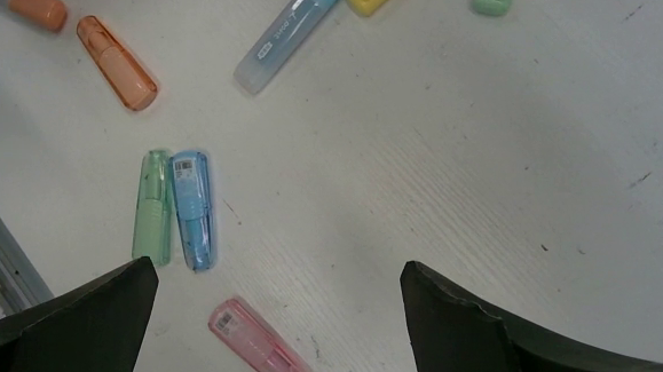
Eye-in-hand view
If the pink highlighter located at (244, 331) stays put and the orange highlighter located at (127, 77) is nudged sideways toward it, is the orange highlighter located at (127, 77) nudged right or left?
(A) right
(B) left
A
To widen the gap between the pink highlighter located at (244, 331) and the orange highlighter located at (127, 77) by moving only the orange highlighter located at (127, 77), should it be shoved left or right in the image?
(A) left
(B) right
A
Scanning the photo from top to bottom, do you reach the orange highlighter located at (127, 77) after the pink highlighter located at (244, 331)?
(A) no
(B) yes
A
